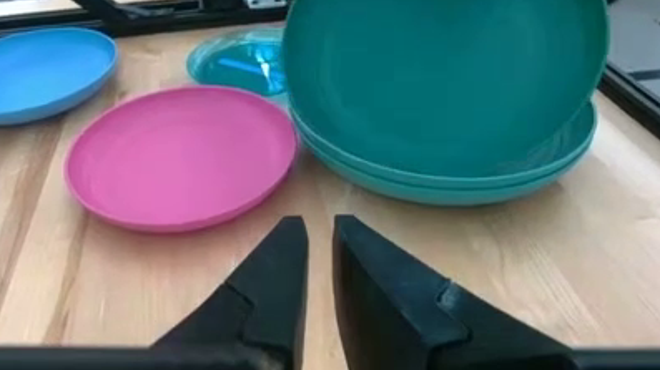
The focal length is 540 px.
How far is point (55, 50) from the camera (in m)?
0.64
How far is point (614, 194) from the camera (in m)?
0.41
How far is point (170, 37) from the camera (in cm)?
68.7
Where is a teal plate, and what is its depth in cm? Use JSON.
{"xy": [448, 30], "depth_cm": 45.6}
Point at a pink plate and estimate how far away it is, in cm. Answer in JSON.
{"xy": [182, 158], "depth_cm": 46.9}
